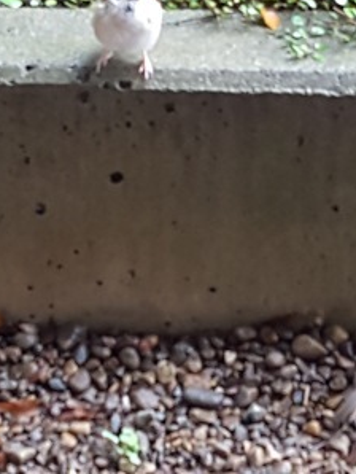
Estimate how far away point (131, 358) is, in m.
2.406
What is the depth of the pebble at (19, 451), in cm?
218.0
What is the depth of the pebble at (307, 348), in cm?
241.6
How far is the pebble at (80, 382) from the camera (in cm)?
234.6
